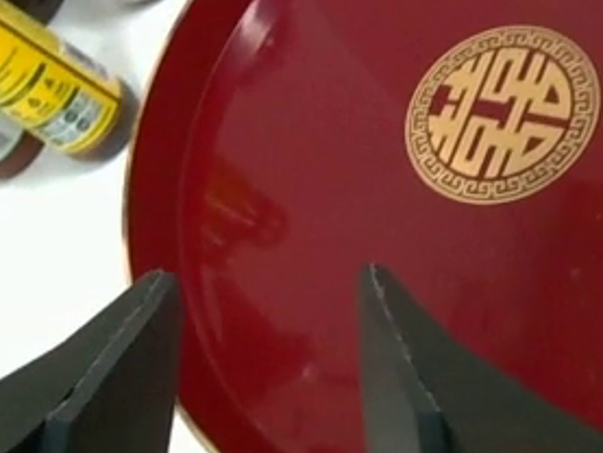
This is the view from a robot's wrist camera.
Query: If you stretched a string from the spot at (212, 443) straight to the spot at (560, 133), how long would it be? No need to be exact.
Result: 16 cm
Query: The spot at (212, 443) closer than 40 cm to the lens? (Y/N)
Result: Y
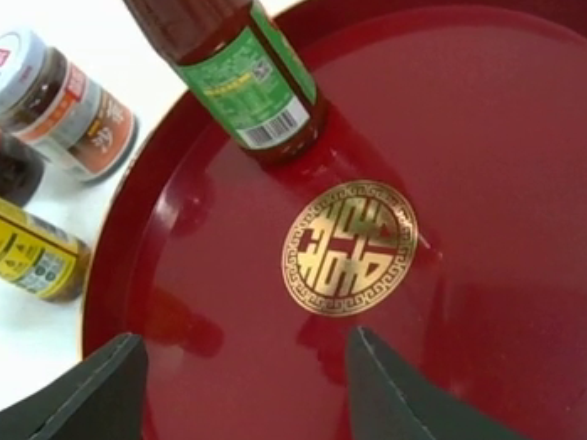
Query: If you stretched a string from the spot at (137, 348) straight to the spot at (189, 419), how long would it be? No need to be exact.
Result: 20 cm
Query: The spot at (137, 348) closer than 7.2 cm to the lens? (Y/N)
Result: N
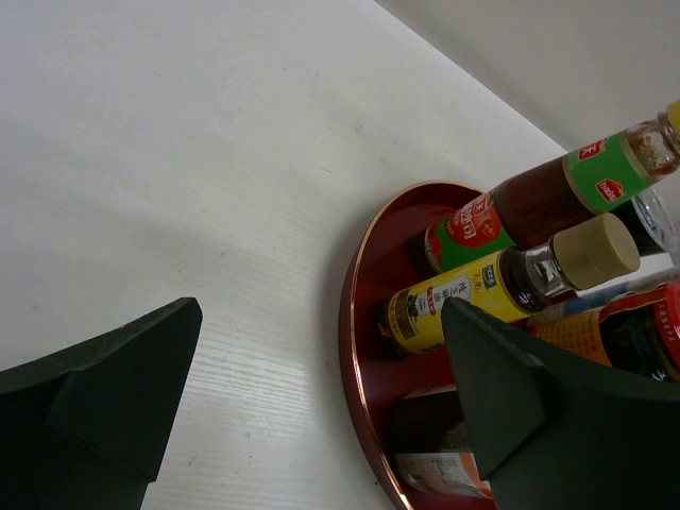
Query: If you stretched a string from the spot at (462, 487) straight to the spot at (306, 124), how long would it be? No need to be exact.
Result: 27 cm
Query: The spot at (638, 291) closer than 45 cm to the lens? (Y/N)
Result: Y
